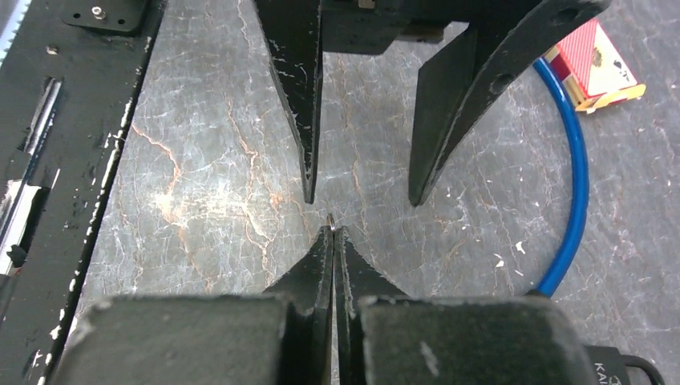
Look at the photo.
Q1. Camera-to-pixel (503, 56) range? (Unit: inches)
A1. ~4.8 inches.

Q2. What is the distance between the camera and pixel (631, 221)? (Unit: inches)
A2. ~12.6 inches.

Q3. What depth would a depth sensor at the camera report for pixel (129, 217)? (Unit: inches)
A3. ~10.9 inches.

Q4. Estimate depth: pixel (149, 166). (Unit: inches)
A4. ~11.5 inches.

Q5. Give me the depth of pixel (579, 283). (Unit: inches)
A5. ~11.7 inches.

